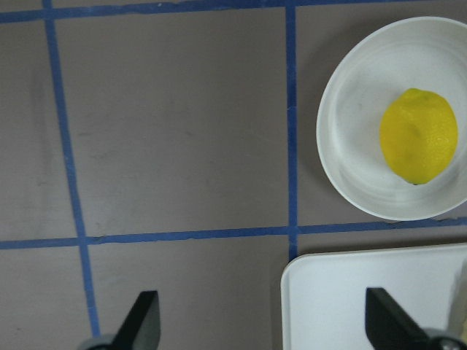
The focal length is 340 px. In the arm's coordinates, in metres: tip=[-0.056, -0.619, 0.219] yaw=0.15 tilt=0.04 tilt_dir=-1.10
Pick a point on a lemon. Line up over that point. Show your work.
Lemon: at (419, 125)
Where the gripper would land: (243, 197)
Error right in the image ≈ 0.151 m
Error up in the image ≈ 0.076 m
Image right, in the arm's axes = (cos(yaw), sin(yaw)) = (cos(0.15), sin(0.15)) = (0.989, 0.149)
Image up, in the arm's axes = (-sin(yaw), cos(yaw)) = (-0.149, 0.989)
Move = error right × image right + error up × image up = 0.151 × (0.989, 0.149) + 0.076 × (-0.149, 0.989) = (0.138, 0.098) m
New position = tip + move = (-0.056, -0.619) + (0.138, 0.098) = (0.082, -0.521) m
Length of the move = √(0.138² + 0.098²) = 0.169 m
Already lined up (within 0.02 m)? 0.169 ≥ 0.02, so no
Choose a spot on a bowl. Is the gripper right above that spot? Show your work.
Bowl: at (419, 52)
Where the gripper would land: (243, 197)
Error right in the image ≈ 0.177 m
Error up in the image ≈ 0.147 m
Image right, in the arm's axes = (cos(yaw), sin(yaw)) = (cos(0.15), sin(0.15)) = (0.989, 0.149)
Image up, in the arm's axes = (-sin(yaw), cos(yaw)) = (-0.149, 0.989)
Move = error right × image right + error up × image up = 0.177 × (0.989, 0.149) + 0.147 × (-0.149, 0.989) = (0.153, 0.172) m
New position = tip + move = (-0.056, -0.619) + (0.153, 0.172) = (0.097, -0.447) m
Length of the move = √(0.153² + 0.172²) = 0.230 m
Lined up (within 0.02 m)? 0.230 ≥ 0.02, so no
